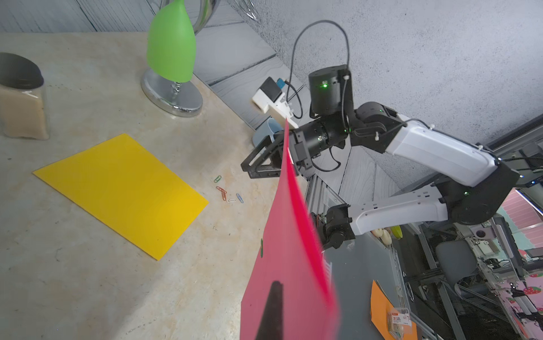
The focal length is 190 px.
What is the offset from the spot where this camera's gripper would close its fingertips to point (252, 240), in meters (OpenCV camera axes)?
(-0.061, 0.083, 0.349)

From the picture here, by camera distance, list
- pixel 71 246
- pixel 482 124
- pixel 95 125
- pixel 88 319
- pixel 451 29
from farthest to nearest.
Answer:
pixel 482 124, pixel 451 29, pixel 95 125, pixel 71 246, pixel 88 319

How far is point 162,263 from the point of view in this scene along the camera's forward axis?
1.024 feet

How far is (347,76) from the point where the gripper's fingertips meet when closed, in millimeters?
295

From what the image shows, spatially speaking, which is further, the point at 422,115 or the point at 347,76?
the point at 422,115

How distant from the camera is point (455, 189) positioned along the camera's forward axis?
37.0 centimetres

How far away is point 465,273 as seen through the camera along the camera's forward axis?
1460 millimetres

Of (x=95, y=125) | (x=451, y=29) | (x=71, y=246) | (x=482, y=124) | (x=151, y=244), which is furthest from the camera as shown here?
(x=482, y=124)

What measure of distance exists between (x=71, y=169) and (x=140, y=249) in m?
0.160

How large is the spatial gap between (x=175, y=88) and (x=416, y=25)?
64.4 cm

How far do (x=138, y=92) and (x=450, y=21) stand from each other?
0.783 meters

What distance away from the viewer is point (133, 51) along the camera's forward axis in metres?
0.505

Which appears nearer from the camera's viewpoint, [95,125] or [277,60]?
[95,125]

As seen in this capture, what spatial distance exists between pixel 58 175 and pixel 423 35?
2.710 feet

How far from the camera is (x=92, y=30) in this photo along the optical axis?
464 millimetres

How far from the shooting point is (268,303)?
0.076m

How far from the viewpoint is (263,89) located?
11.84 inches

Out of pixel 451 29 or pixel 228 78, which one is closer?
pixel 451 29

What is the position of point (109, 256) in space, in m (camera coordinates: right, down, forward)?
(-0.246, 0.104, 0.276)

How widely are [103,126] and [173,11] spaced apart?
23.5 cm

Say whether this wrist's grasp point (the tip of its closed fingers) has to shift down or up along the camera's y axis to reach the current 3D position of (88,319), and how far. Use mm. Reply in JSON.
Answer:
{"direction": "down", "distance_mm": 111}

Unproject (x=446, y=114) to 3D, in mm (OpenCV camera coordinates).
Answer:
(518, -192, 585)

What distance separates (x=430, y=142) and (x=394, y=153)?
0.176 ft

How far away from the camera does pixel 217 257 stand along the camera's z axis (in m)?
0.376

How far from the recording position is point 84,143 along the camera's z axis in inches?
12.89

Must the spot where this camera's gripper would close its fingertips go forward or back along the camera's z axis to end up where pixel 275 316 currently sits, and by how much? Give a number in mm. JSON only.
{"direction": "back", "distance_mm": 26}

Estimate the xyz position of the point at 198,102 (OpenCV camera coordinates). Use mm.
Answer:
(-224, -204, 534)
